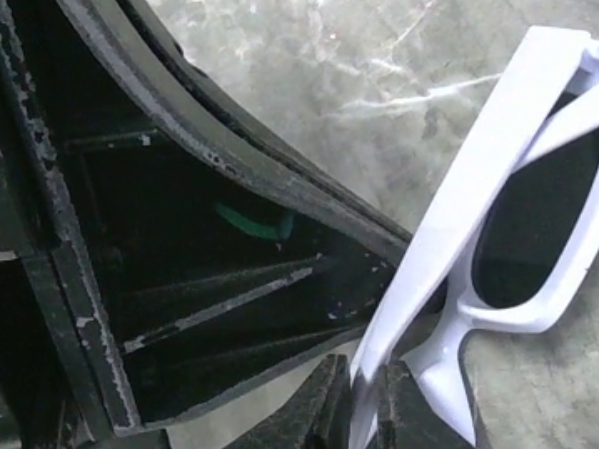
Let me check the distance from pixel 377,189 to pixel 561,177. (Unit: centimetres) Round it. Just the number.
6
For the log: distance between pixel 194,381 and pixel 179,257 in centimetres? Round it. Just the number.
3
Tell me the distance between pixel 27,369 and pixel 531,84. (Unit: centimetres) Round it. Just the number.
11
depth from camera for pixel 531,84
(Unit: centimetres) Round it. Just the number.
13
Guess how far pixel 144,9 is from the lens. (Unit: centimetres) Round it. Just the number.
13
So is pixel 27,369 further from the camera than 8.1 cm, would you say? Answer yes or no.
yes
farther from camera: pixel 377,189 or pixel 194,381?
pixel 377,189
